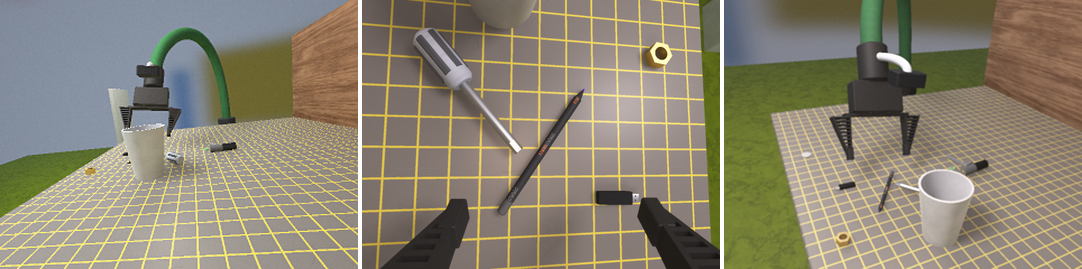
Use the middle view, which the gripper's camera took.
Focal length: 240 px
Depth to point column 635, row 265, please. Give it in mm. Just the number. 205
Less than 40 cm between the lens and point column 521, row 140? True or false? true
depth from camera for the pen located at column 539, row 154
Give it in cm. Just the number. 19.2
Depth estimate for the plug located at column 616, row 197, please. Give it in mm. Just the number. 200
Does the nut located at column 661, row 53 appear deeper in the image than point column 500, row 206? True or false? true
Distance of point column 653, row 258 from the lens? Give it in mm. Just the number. 208
